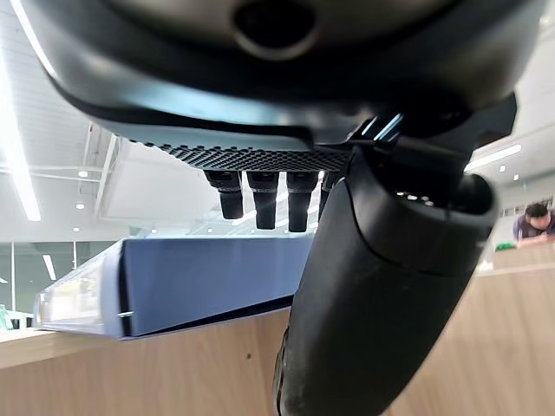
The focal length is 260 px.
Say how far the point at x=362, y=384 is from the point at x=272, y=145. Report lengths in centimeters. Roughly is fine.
7 centimeters
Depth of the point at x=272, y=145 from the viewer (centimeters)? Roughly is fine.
7 centimeters
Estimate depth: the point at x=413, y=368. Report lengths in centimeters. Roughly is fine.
7 centimeters
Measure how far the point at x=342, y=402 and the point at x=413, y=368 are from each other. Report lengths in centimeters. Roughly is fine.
2 centimeters
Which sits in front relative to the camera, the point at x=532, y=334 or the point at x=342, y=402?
the point at x=342, y=402
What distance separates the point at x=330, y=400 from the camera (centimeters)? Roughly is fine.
8 centimeters
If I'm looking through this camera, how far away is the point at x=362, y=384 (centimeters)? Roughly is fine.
7 centimeters
